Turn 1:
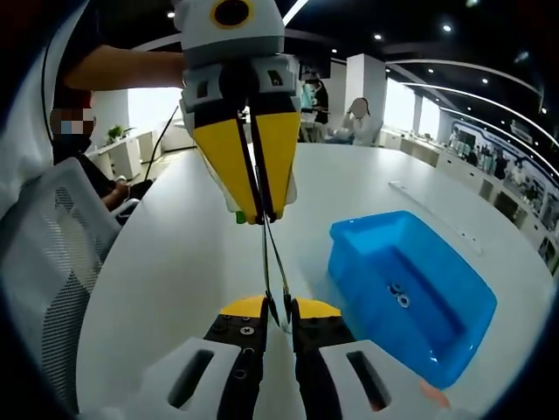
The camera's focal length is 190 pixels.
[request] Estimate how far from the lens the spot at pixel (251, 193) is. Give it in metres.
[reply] In this image, the depth of the spot at pixel (251, 193) is roughly 0.068 m.
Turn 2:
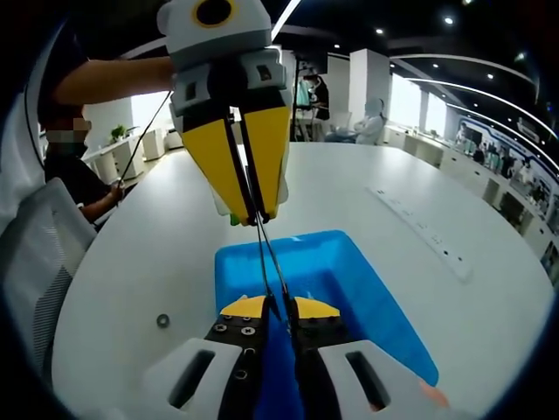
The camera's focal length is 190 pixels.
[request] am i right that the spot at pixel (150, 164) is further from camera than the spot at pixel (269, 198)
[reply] yes
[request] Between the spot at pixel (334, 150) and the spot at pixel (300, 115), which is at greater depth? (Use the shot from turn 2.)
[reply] When the spot at pixel (334, 150) and the spot at pixel (300, 115) are compared by camera distance, the farther is the spot at pixel (300, 115).
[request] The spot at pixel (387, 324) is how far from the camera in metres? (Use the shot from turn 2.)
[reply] From where the picture was taken, the spot at pixel (387, 324) is about 0.103 m away.
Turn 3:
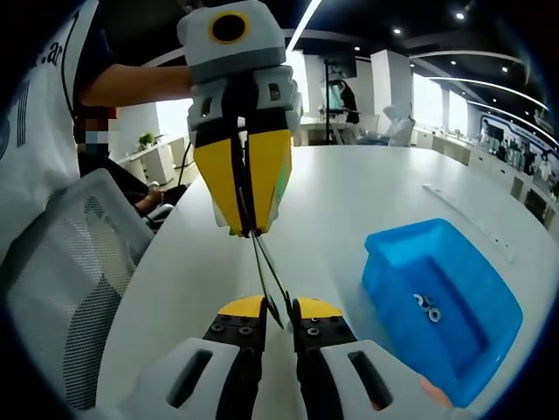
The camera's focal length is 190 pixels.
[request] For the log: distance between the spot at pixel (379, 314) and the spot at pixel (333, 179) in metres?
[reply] As the crow flies, the spot at pixel (379, 314) to the spot at pixel (333, 179) is 0.314 m.
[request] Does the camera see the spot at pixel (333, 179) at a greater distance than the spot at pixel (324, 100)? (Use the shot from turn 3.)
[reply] no
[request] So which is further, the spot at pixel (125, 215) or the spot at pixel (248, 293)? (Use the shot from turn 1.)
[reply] Of the spot at pixel (125, 215) and the spot at pixel (248, 293), the more distant from the viewpoint is the spot at pixel (125, 215).
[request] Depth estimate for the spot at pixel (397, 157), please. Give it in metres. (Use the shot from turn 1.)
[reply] The spot at pixel (397, 157) appears at a camera distance of 0.712 m.
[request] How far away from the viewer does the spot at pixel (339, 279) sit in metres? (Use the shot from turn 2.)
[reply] Looking through the camera, the spot at pixel (339, 279) is about 0.172 m away.
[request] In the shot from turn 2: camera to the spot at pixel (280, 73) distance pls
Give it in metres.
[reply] The range from the camera to the spot at pixel (280, 73) is 0.088 m.
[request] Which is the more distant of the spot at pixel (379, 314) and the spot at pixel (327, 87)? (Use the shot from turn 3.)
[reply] Comparing the spot at pixel (379, 314) with the spot at pixel (327, 87), the object at greater depth is the spot at pixel (327, 87).
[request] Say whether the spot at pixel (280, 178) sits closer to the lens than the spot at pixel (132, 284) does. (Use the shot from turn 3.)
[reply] yes
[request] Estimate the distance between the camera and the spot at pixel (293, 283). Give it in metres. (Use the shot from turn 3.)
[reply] The z-distance from the camera to the spot at pixel (293, 283) is 0.174 m.
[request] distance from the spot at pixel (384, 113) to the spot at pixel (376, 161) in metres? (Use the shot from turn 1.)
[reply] The spot at pixel (384, 113) and the spot at pixel (376, 161) are 4.282 m apart.
